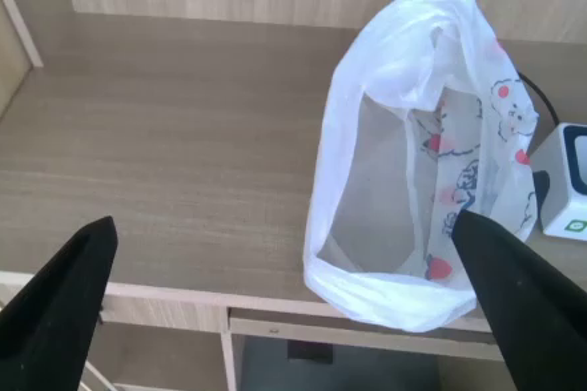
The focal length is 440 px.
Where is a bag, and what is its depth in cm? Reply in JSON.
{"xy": [401, 158], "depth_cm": 51.2}
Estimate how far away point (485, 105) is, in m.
0.449
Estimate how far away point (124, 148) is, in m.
0.520
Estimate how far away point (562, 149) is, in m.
0.451
